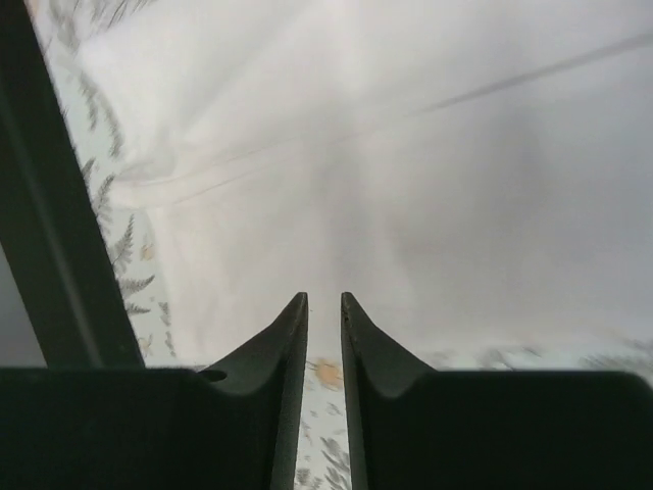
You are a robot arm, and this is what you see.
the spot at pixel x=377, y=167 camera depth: 19.7 cm
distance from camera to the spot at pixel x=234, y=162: 22.8 cm
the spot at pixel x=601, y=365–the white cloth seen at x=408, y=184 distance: 12.1 cm
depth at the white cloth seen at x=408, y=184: 19.3 cm
